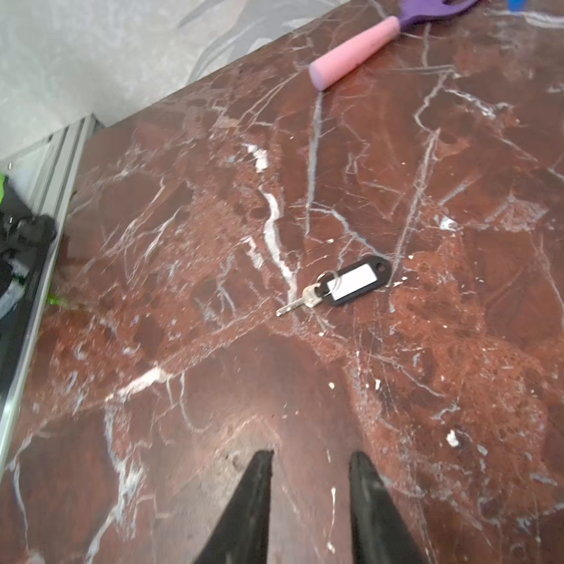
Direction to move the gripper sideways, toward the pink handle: right.
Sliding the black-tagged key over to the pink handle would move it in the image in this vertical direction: up.
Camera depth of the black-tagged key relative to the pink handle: closer.
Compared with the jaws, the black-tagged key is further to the right in the image.
